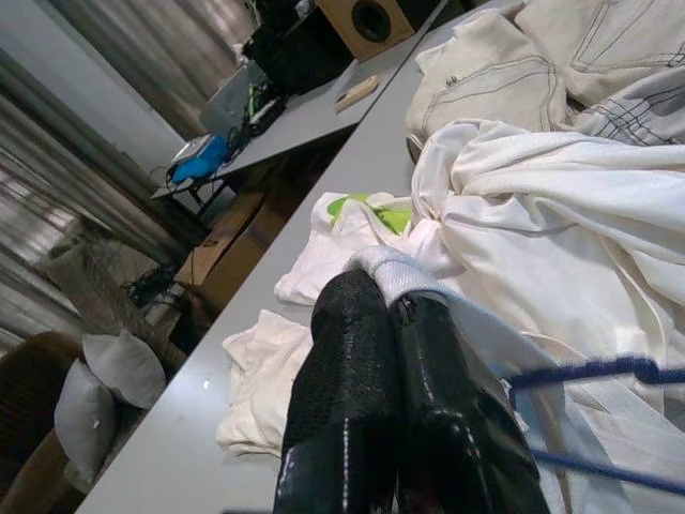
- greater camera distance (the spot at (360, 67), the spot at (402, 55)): The spot at (360, 67).
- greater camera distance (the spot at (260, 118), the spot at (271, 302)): The spot at (260, 118).
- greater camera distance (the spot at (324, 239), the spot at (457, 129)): The spot at (324, 239).
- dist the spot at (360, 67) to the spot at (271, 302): 79 centimeters.
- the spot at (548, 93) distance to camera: 40 centimeters.
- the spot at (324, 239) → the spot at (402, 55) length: 58 centimeters.
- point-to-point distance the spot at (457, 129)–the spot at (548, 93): 10 centimeters.
